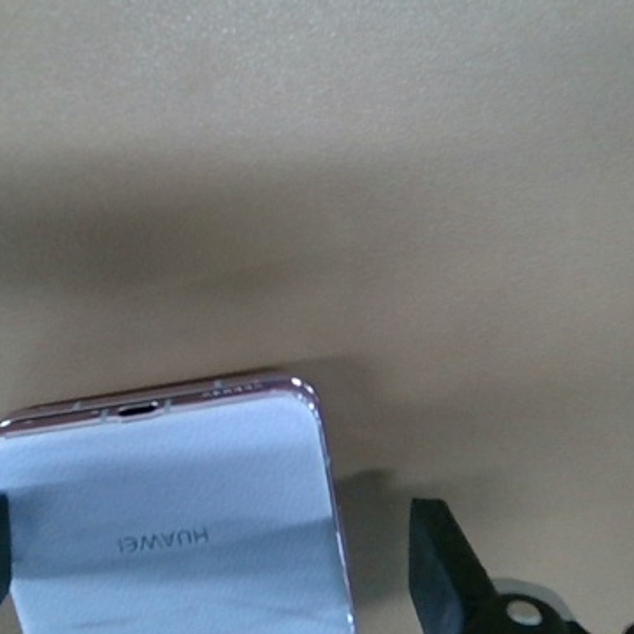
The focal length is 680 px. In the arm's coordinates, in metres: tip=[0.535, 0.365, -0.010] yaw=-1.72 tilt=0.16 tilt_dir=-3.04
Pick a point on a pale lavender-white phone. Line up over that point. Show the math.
Pale lavender-white phone: pixel (174, 529)
Going straight down, the gripper lands at: (210, 514)
Gap right in the image ~ -0.007 m
Gap up in the image ~ 0.008 m (as if seen from straight overhead; perspective puts the point's pixel below the landing spot)
Image right, in the arm's axes = (cos(yaw), sin(yaw)) = (cos(-1.72), sin(-1.72)) = (-0.149, -0.989)
Image up, in the arm's axes = (-sin(yaw), cos(yaw)) = (0.989, -0.149)
Move = gap right * image right + gap up * image up = -0.007 * (-0.149, -0.989) + 0.008 * (0.989, -0.149) = (0.009, 0.006) m
New position = tip + move = (0.535, 0.365) + (0.009, 0.006) = (0.544, 0.371) m
Distance to move = sqrt(0.009**2 + 0.006**2) = 0.011 m
Lined up already (within 0.02 m)? 0.011 < 0.02, so yes
